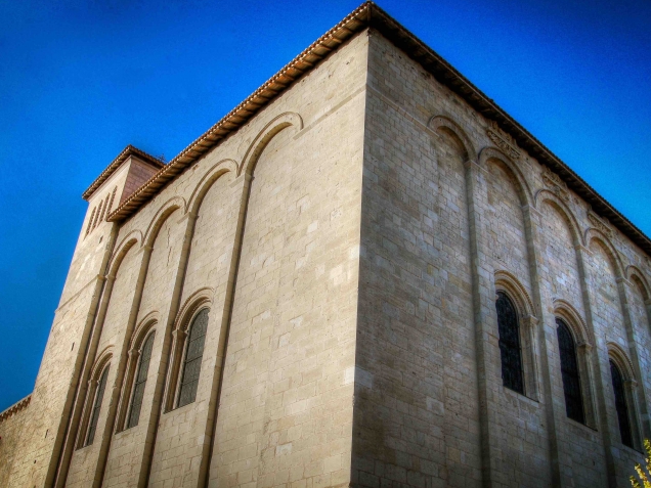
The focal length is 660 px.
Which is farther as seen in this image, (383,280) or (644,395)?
(644,395)

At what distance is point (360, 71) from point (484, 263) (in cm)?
403

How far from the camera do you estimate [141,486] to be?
1167 centimetres

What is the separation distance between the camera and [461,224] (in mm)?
11753

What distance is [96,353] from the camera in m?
16.3

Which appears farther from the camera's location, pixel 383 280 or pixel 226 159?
pixel 226 159

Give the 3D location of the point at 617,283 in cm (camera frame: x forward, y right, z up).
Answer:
(1600, 712, -97)

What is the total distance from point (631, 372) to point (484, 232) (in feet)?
18.4

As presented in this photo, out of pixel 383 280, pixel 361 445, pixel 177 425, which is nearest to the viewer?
pixel 361 445

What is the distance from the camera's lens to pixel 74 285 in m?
19.7

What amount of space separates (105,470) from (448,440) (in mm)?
7580

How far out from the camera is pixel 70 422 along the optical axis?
610 inches

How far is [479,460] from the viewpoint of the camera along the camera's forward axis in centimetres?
954

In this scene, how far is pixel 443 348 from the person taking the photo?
32.4 ft

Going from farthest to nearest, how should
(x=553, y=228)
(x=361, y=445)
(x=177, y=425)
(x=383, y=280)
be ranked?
1. (x=553, y=228)
2. (x=177, y=425)
3. (x=383, y=280)
4. (x=361, y=445)

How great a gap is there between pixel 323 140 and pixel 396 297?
3.56 m

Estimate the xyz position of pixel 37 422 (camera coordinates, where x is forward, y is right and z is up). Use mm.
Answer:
(17011, -7474, -4619)

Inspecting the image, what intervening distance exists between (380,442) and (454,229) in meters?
4.54

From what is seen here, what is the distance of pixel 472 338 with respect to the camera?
1058cm

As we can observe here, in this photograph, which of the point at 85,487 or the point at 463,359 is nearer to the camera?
the point at 463,359

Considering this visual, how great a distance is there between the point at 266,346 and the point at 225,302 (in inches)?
71.4

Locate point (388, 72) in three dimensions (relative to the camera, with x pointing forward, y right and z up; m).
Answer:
(11.89, 1.14, 3.12)

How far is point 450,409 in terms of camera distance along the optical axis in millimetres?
9483
